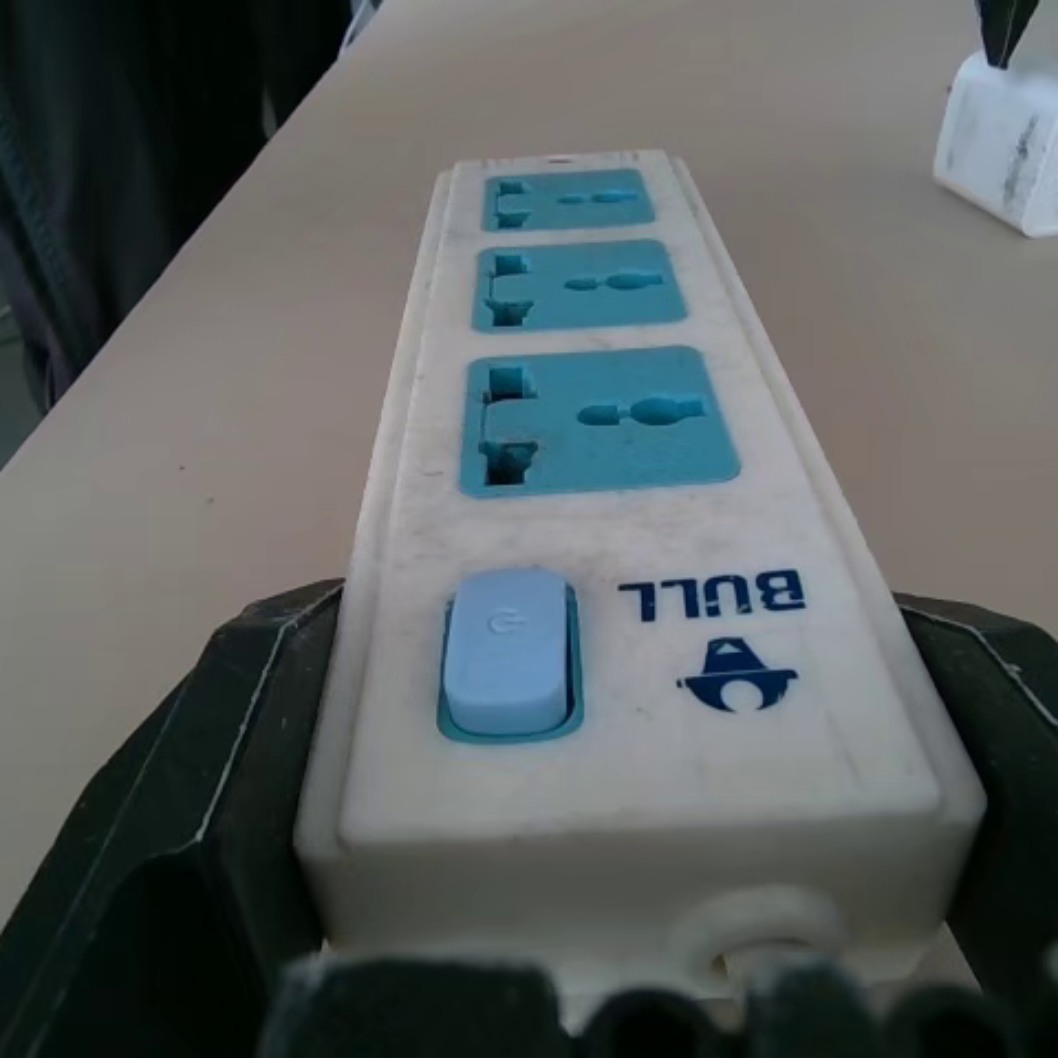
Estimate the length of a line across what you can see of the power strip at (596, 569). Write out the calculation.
Real size ~ 5.7 cm
Endpoints: (361, 524), (903, 630)
Apparent size = sqrt((903 - 361)**2 + (630 - 524)**2) = 552 px
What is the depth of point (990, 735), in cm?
7.0
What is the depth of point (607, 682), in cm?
7.7
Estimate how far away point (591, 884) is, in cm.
7.0
